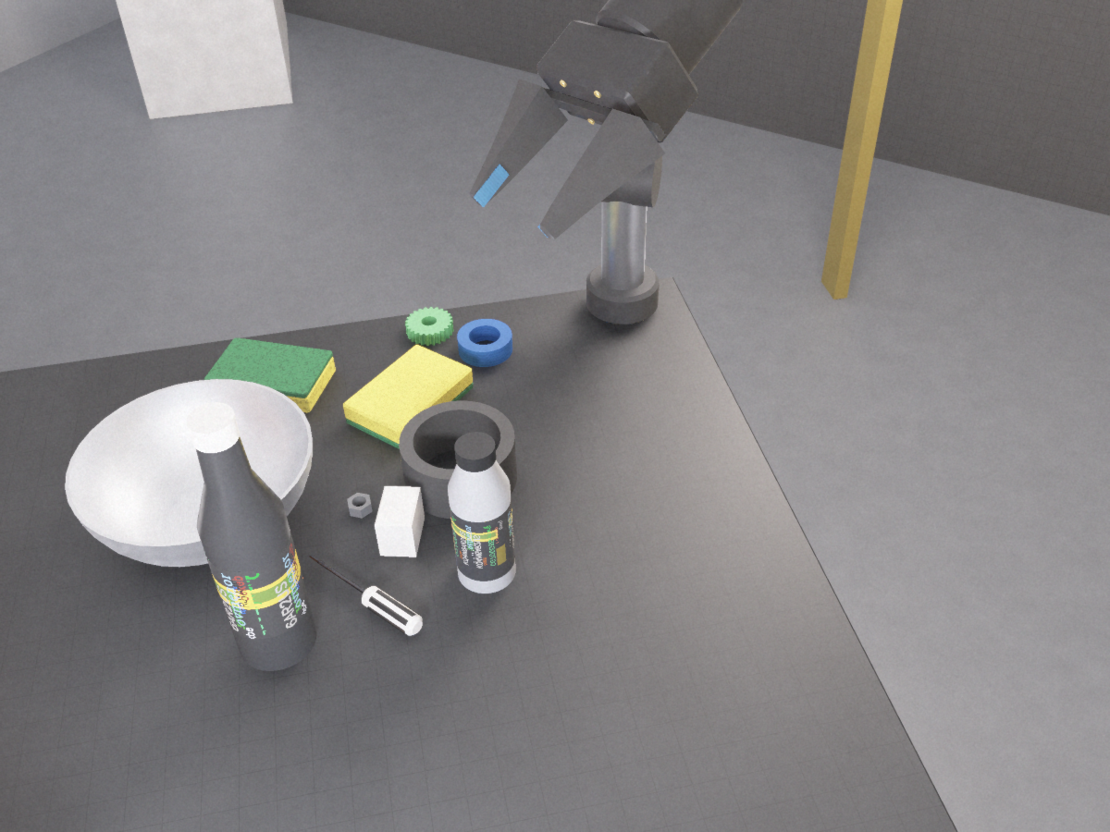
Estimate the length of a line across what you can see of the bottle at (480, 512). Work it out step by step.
True span: about 4.6 cm
Opposite edges: (450, 515), (510, 510)
Span in pixels = sqrt((510 - 450)^2 + (515 - 510)^2) = 60 px
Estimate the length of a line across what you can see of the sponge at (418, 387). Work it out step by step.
True span: about 11.3 cm
Opposite edges: (364, 431), (452, 360)
Span in pixels = sqrt((452 - 364)^2 + (431 - 360)^2) = 113 px
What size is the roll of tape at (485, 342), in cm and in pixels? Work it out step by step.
True span: about 5.4 cm
Opposite edges: (458, 342), (511, 342)
Span in pixels = 511 - 458 = 53 px
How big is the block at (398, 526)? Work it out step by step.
True span: about 5.7 cm
Opposite edges: (398, 556), (400, 487)
Span in pixels = sqrt((400 - 398)^2 + (556 - 487)^2) = 69 px
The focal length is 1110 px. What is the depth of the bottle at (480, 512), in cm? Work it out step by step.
Depth = focal length * true span / span in pixels = 1110 * 4.6 / 60 = 85.1 cm
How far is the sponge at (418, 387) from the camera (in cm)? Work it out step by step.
Depth = focal length * true span / span in pixels = 1110 * 11.3 / 113 = 111.0 cm
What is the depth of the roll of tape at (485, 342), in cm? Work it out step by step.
Depth = focal length * true span / span in pixels = 1110 * 5.4 / 53 = 113.1 cm
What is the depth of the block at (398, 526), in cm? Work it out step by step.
Depth = focal length * true span / span in pixels = 1110 * 5.7 / 69 = 91.7 cm
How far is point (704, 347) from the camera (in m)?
1.125
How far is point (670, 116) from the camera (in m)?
0.675
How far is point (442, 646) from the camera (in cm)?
85.5
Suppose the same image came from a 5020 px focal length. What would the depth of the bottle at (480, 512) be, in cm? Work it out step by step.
Depth = focal length * true span / span in pixels = 5020 * 4.6 / 60 = 384.9 cm
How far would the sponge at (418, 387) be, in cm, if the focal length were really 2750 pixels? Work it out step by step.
Depth = focal length * true span / span in pixels = 2750 * 11.3 / 113 = 275.0 cm
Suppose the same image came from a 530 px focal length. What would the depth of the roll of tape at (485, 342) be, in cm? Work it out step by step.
Depth = focal length * true span / span in pixels = 530 * 5.4 / 53 = 54.0 cm
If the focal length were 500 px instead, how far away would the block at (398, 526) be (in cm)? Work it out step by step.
Depth = focal length * true span / span in pixels = 500 * 5.7 / 69 = 41.3 cm
